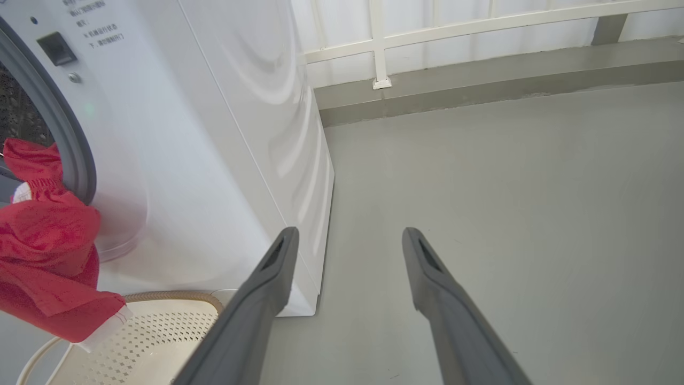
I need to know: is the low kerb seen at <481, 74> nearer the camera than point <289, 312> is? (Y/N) N
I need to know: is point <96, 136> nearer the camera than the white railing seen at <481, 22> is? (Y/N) Y
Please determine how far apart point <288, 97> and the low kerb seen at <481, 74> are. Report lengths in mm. The distance is about 772 millimeters.
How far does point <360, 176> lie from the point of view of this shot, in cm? Its depth is about 70.4 centimeters.
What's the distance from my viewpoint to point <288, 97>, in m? Estimated at 0.404 meters.
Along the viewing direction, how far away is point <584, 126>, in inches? 25.9 inches or so.
